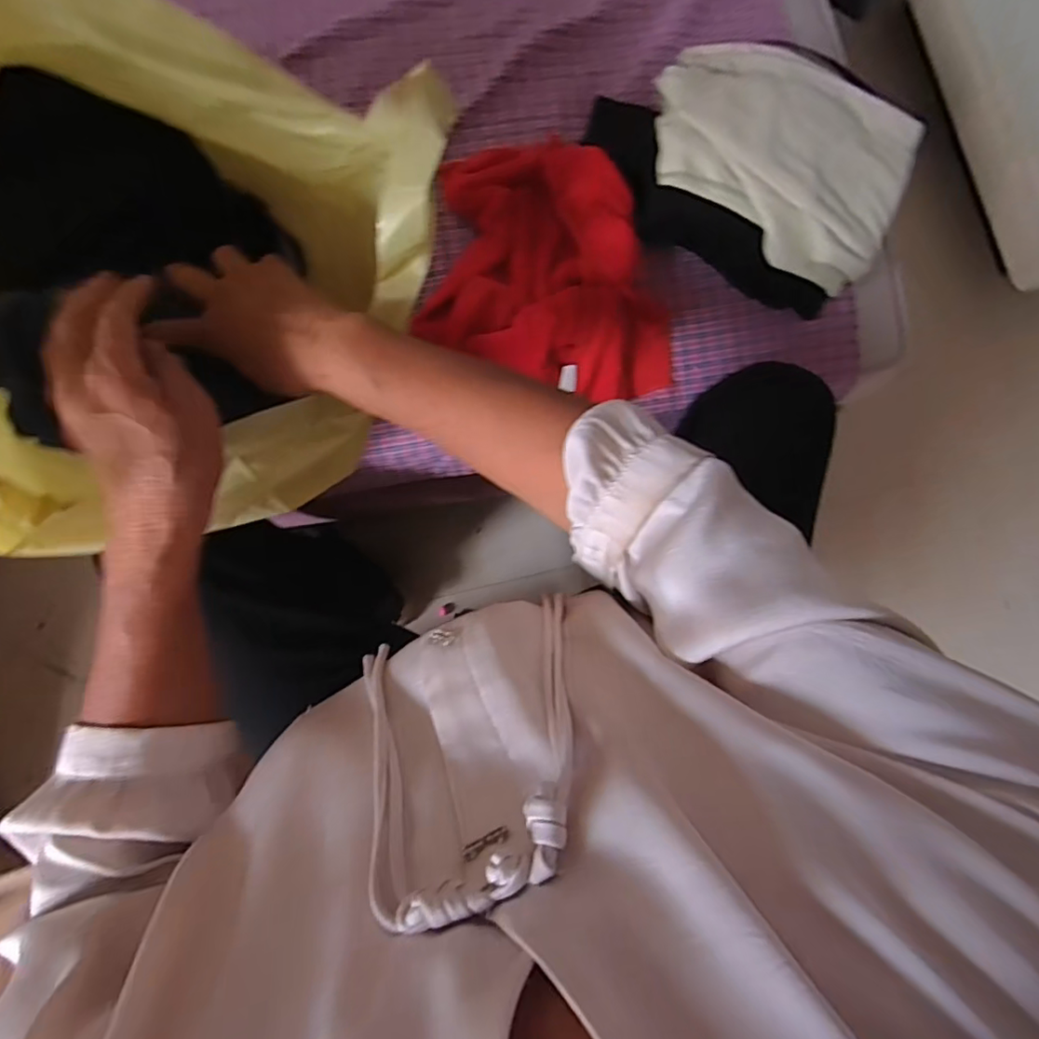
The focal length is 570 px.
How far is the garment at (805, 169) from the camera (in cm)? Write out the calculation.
Edge pixels: (656, 84), (896, 213)
Real size ≈ 23.6 cm
Apparent size = sqrt((896 - 656)^2 + (213 - 84)^2) = 272 px
Depth = focal length * real size / apparent size = 570 * 23.6 / 272 = 49.5 cm
